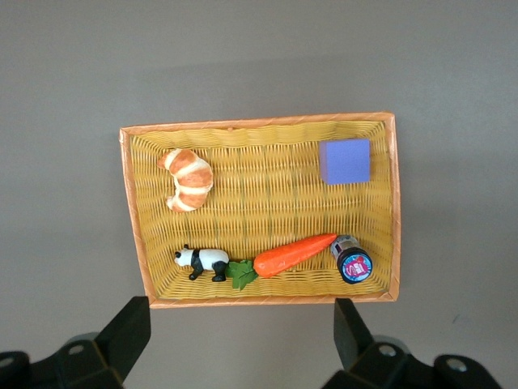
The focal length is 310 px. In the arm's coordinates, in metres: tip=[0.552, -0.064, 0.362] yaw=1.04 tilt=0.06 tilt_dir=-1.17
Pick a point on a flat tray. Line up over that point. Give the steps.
Flat tray: at (267, 195)
Where the gripper would land: (263, 205)
Gap right in the image ≈ 0.007 m
Gap up in the image ≈ 0.016 m
Image right, in the arm's axes = (cos(yaw), sin(yaw)) = (cos(1.04), sin(1.04)) = (0.506, 0.862)
Image up, in the arm's axes = (-sin(yaw), cos(yaw)) = (-0.862, 0.506)
Move = gap right · image right + gap up · image up = 0.007 · (0.506, 0.862) + 0.016 · (-0.862, 0.506) = (-0.010, 0.014) m
Goal = tip + move = (0.552, -0.064) + (-0.010, 0.014) = (0.542, -0.050) m
Length of the move = √((-0.010)² + 0.014²) = 0.017 m
Lined up already (within 0.02 m)? 0.017 < 0.02, so yes
